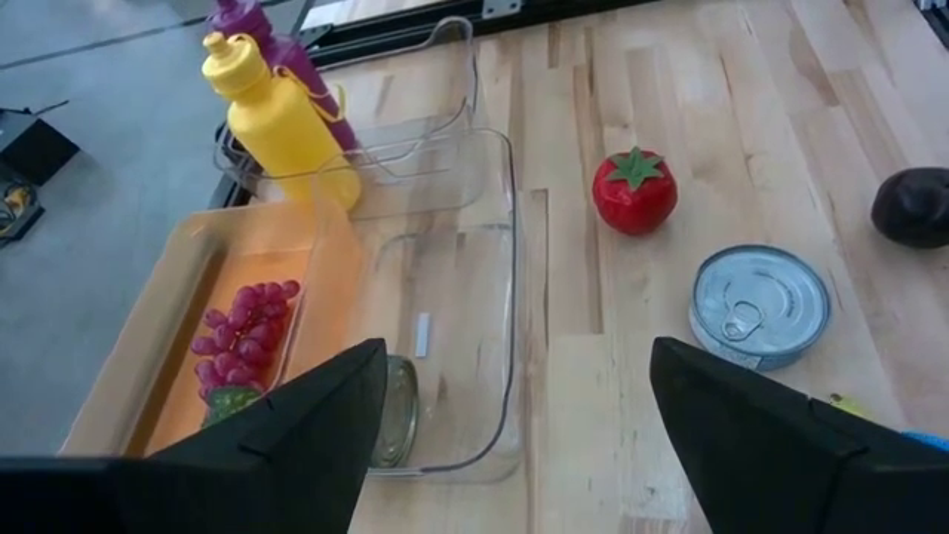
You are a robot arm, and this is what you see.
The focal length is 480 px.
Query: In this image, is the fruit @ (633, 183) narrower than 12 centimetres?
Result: Yes
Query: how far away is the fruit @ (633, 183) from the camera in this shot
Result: 36.8 centimetres
